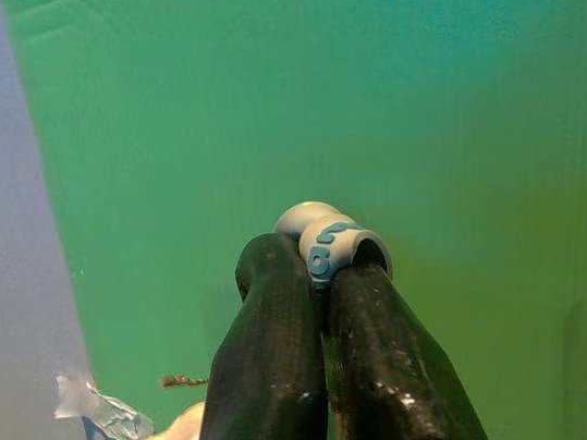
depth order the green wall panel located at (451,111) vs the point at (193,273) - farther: the point at (193,273)
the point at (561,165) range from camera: 96 mm
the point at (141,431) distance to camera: 201 mm
